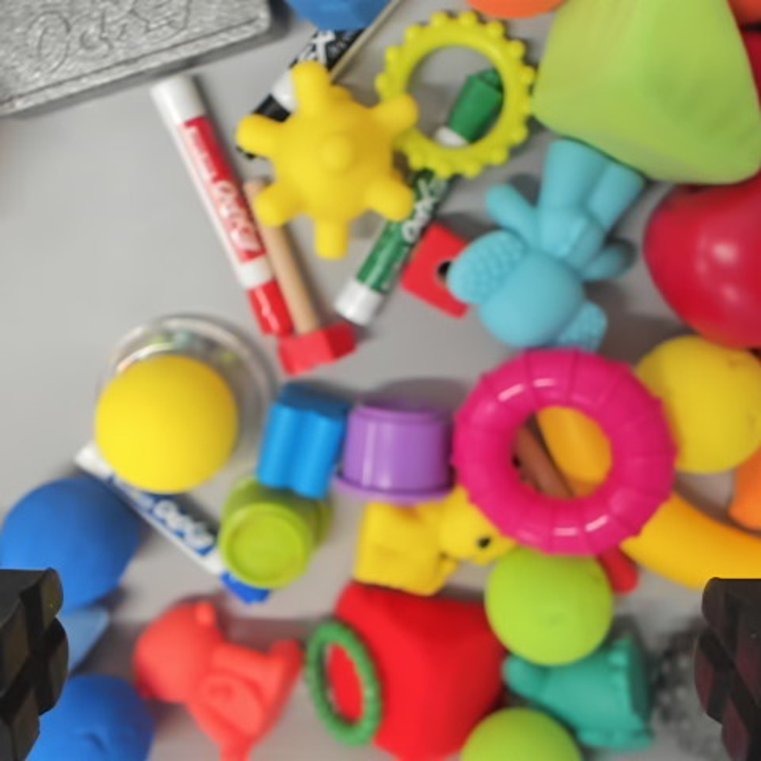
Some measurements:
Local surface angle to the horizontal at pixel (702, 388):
29°
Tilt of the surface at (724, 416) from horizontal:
13°
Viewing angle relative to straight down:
18°
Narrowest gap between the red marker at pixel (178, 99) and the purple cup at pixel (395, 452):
4.6 centimetres
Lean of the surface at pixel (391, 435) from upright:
77°
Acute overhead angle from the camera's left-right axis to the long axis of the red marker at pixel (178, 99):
68°
